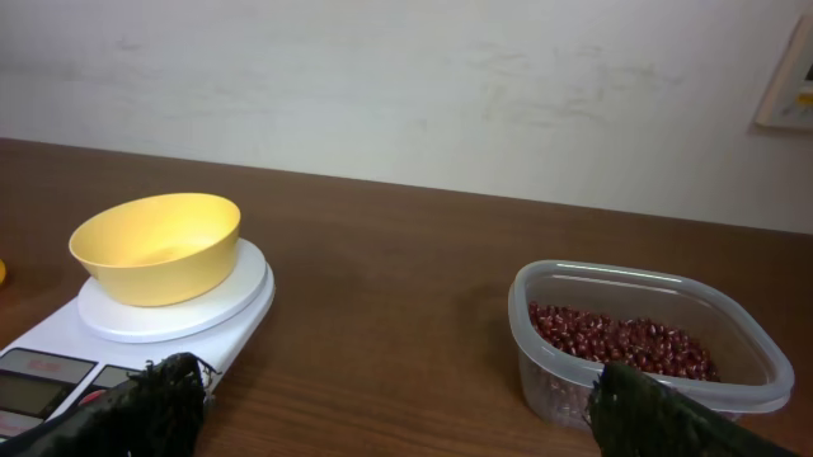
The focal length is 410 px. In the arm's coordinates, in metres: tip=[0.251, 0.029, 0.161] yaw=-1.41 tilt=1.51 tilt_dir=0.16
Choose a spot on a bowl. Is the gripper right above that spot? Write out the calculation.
Bowl: pixel (154, 246)
Spot straight below the gripper: below the image
Error right in the image: about -0.220 m
Error up in the image: about 0.246 m
Image right, in the arm's axes = (cos(yaw), sin(yaw)) = (cos(-1.41), sin(-1.41)) = (0.160, -0.987)
Image up, in the arm's axes = (-sin(yaw), cos(yaw)) = (0.987, 0.160)
Move = error right * image right + error up * image up = -0.220 * (0.160, -0.987) + 0.246 * (0.987, 0.160) = (0.208, 0.257) m
Goal = tip + move = (0.251, 0.029) + (0.208, 0.257) = (0.459, 0.286) m
Distance to move = sqrt(0.208^2 + 0.257^2) = 0.331 m
Lined up (within 0.02 m)? 0.331 >= 0.02, so no
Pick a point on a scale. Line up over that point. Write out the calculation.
Scale: pixel (92, 344)
Spot straight below the gripper: below the image
Error right in the image: about -0.218 m
Error up in the image: about 0.149 m
Image right, in the arm's axes = (cos(yaw), sin(yaw)) = (cos(-1.41), sin(-1.41)) = (0.160, -0.987)
Image up, in the arm's axes = (-sin(yaw), cos(yaw)) = (0.987, 0.160)
Move = error right * image right + error up * image up = -0.218 * (0.160, -0.987) + 0.149 * (0.987, 0.160) = (0.112, 0.239) m
Goal = tip + move = (0.251, 0.029) + (0.112, 0.239) = (0.363, 0.268) m
Distance to move = sqrt(0.112^2 + 0.239^2) = 0.264 m
Lined up already (within 0.02 m)? 0.264 >= 0.02, so no
